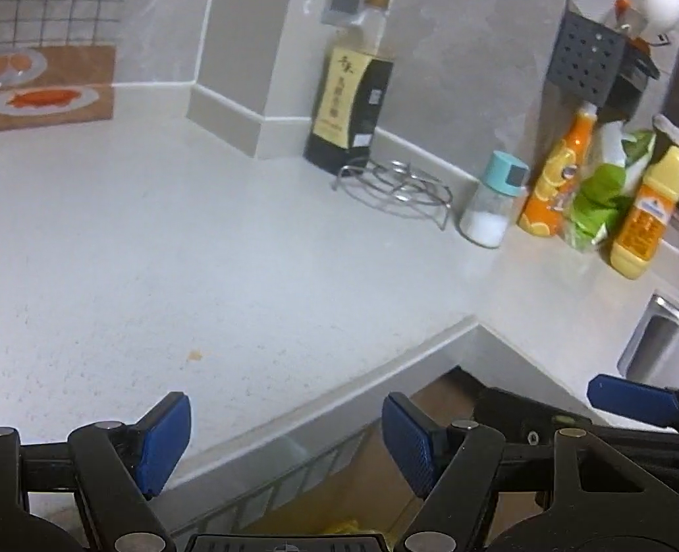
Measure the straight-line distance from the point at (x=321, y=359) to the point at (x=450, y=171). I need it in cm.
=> 43.2 centimeters
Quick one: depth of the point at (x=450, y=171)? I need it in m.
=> 0.691 meters
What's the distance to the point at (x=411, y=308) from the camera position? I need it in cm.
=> 45.1 centimeters
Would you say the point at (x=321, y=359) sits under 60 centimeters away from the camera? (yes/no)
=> Yes
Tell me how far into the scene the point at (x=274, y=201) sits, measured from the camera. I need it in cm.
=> 56.5 centimeters
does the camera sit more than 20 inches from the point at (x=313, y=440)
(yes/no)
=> No
